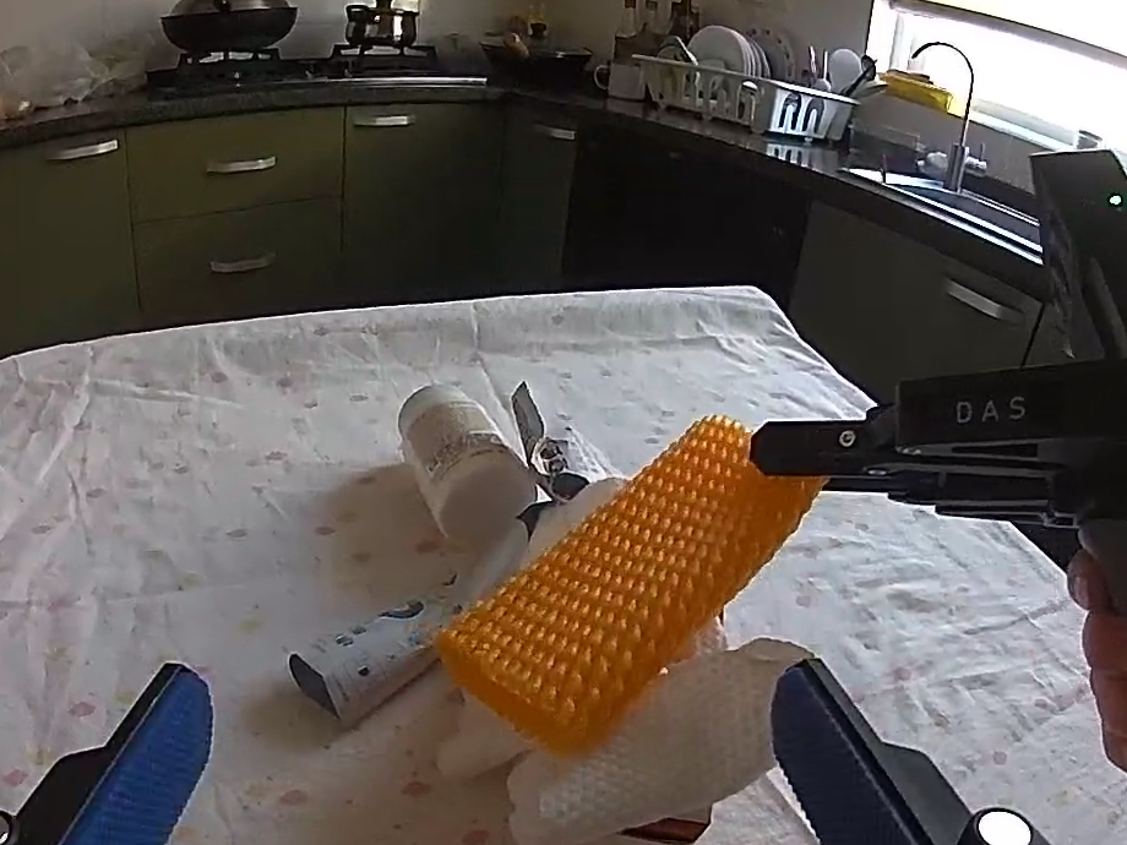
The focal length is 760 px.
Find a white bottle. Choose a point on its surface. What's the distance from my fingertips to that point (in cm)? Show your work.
Where the fingertips would meet: at (479, 671), depth ~ 13.1 cm
White bottle: at (472, 483), depth ~ 31.7 cm
Ahead = object depth - fingertip depth = 31.7 - 13.1 = 18.6 cm
Right of the fingertips ~ -0.3 cm
Down from the fingertips ~ -3.2 cm
Distance = sqrt(ahead**2 + right**2 + down**2) = sqrt(18.6**2 + (-0.3)**2 + (-3.2)**2) = 18.9 cm
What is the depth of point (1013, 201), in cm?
110.3
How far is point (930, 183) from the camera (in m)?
1.14
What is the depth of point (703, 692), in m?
0.20
